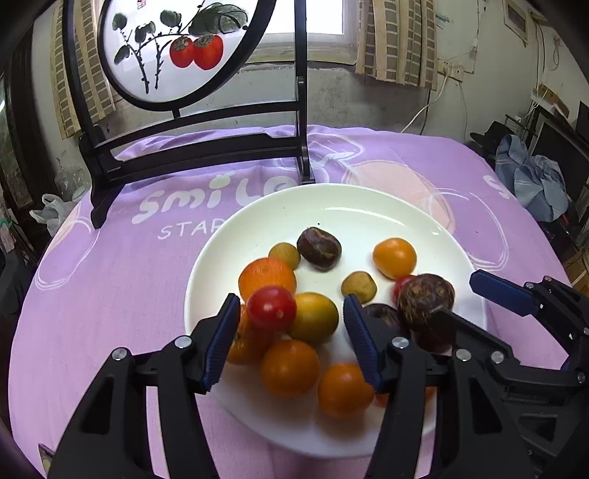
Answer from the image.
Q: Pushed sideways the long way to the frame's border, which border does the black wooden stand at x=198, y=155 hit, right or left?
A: right
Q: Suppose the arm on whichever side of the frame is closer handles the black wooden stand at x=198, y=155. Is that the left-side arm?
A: yes
